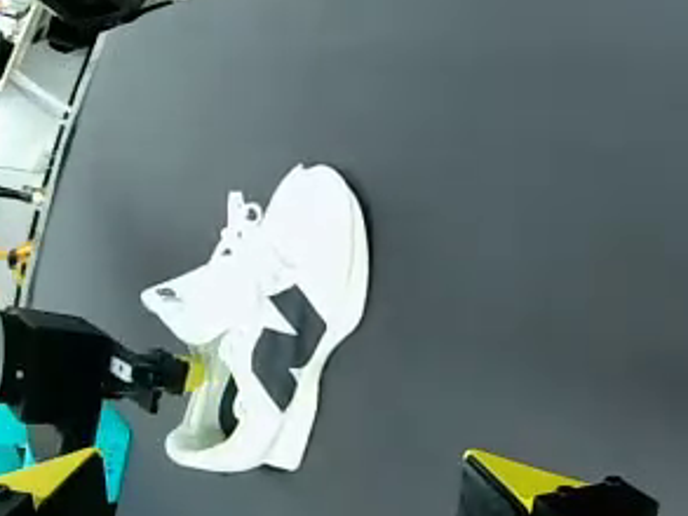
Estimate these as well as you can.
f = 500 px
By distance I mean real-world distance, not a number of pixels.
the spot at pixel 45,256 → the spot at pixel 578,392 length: 41 inches
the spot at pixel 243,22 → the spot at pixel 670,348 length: 25 inches
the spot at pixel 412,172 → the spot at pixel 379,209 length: 2 inches
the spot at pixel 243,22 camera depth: 25 inches
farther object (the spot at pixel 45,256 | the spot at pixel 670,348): the spot at pixel 45,256
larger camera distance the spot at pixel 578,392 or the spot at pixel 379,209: the spot at pixel 379,209
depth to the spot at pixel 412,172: 17 inches
